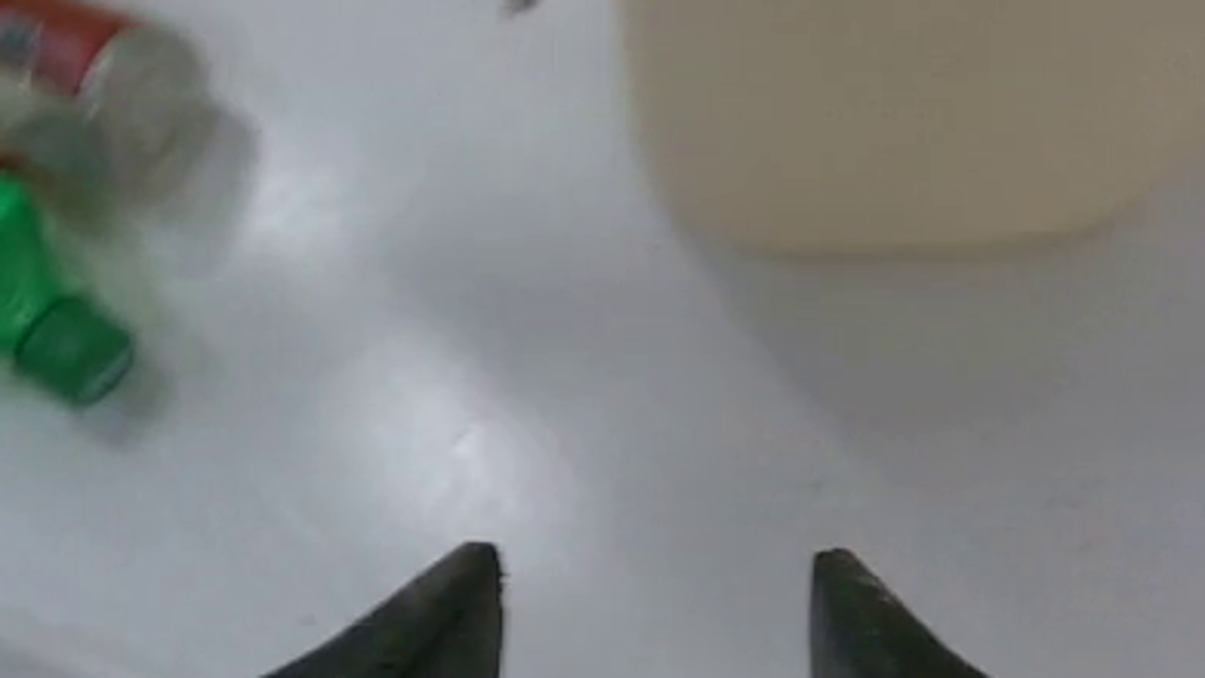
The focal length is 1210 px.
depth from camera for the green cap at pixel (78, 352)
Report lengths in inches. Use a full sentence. The z-distance from the camera to the green cap at pixel (78, 352) is 13.7 in.
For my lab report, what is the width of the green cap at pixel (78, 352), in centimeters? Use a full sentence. In reality, the green cap at pixel (78, 352) is 2.8 cm wide.
